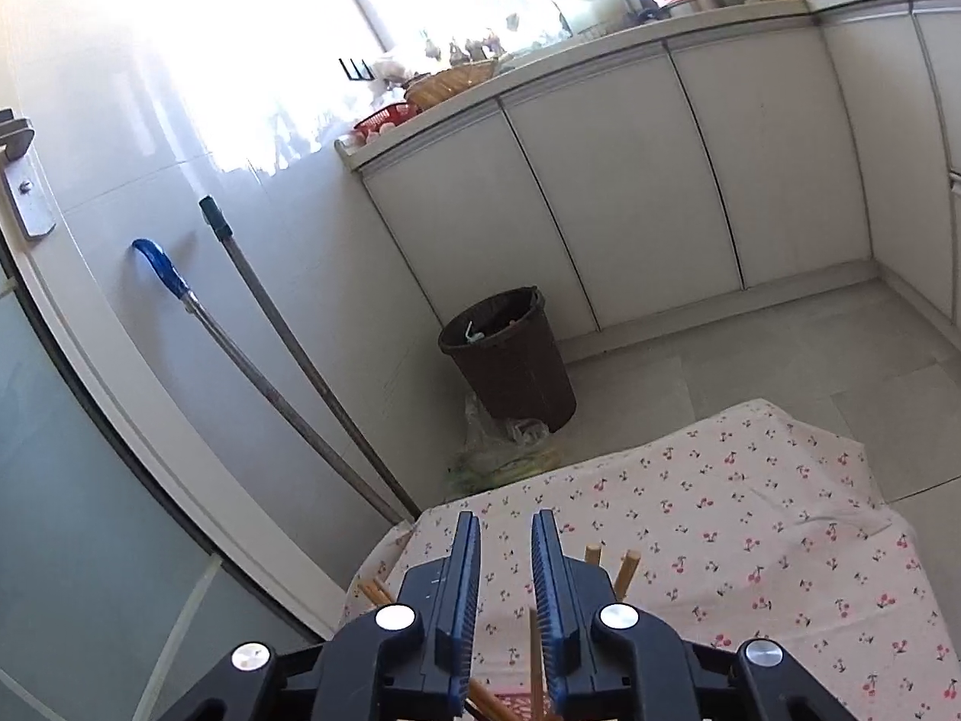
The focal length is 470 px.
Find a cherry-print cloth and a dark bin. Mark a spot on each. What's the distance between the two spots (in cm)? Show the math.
Cherry-print cloth: pixel (760, 522), depth ≈ 39.1 cm
Dark bin: pixel (514, 371), depth ≈ 100.7 cm
Gap in the image plane ≈ 29.3 cm
Depth gap = 100.7 - 39.1 = 61.6 cm
Distance = √(gap in the image plane² + depth gap²) = √(29.3² + 61.6²) = 68.2 cm
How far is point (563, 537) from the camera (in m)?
0.494
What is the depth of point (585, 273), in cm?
112.7
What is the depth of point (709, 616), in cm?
34.8
